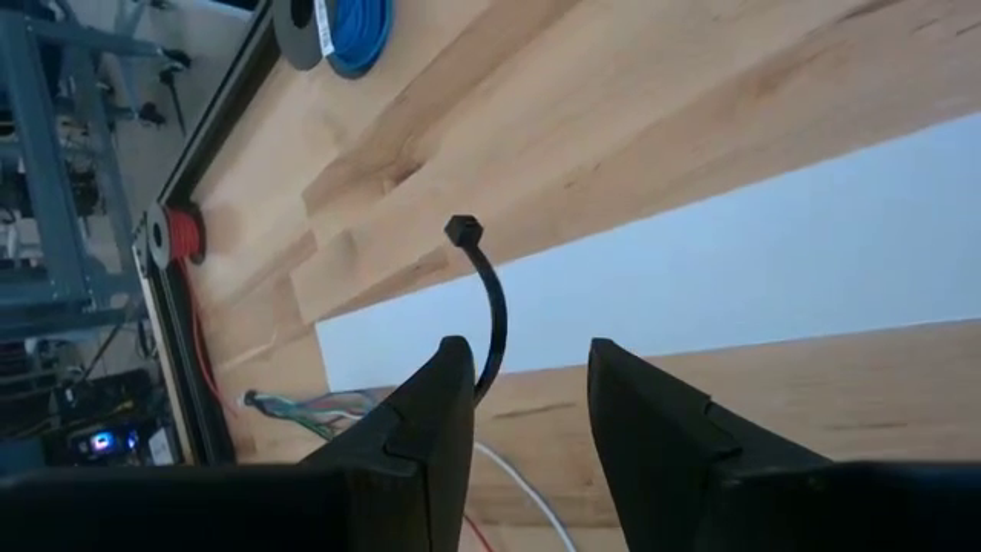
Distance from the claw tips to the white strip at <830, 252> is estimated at 107 mm.
